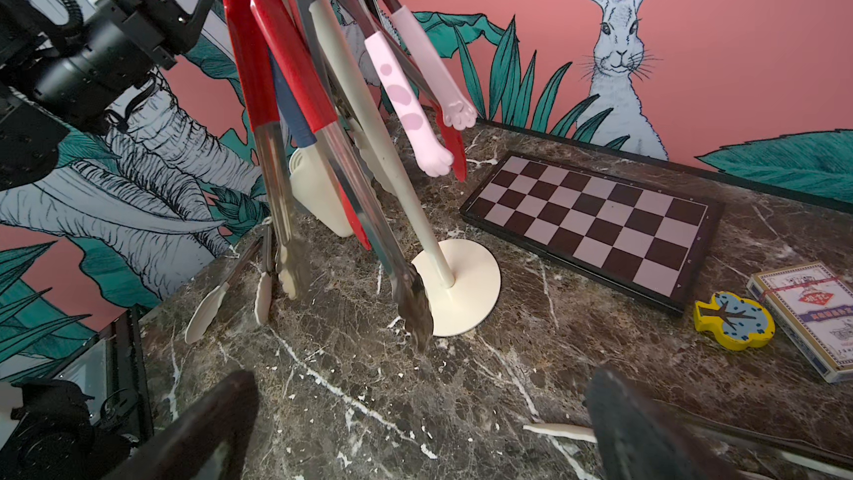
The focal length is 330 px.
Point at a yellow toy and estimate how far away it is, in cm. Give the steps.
Location: (734, 321)
Edges: (724, 347), (741, 297)
Size in the image = sqrt((741 - 724)^2 + (347 - 297)^2) = 53 px
Physical size: about 5.0 cm
Depth = focal length * physical size / size in the image = 330 * 5.0 / 53 = 31.1 cm
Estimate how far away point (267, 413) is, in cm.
41.6
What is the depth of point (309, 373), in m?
0.435
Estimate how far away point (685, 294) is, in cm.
33.0
